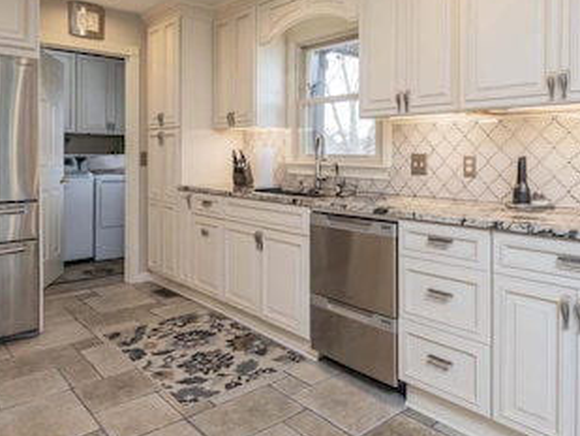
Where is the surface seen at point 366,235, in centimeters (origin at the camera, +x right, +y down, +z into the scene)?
(39, 8, 242)

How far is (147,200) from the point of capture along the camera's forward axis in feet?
14.9

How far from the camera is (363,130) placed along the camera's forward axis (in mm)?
3262

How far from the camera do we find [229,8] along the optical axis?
3773mm

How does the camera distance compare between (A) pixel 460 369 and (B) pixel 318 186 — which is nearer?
(A) pixel 460 369

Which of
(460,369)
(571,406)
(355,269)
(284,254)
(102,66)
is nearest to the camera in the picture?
(571,406)

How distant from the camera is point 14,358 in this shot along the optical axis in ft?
9.92

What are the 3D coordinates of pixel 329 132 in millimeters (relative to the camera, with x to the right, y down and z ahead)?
(304, -653, 3530)

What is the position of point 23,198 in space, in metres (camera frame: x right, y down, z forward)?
(-1.69, -0.15, 3.18)

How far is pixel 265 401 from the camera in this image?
8.03ft

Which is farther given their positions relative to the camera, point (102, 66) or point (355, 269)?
point (102, 66)

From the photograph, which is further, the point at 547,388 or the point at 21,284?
the point at 21,284

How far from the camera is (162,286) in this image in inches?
177

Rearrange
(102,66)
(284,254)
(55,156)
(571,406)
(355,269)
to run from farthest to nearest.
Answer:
(102,66) > (55,156) > (284,254) > (355,269) > (571,406)

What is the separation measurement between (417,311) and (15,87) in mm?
2749

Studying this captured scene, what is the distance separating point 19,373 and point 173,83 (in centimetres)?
232

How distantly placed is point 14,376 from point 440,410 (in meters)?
2.21

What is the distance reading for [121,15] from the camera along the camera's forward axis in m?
4.18

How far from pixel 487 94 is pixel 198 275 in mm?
2547

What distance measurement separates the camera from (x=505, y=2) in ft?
6.54

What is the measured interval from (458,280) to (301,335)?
1155 mm

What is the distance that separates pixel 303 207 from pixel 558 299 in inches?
56.3

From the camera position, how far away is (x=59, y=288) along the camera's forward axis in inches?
177
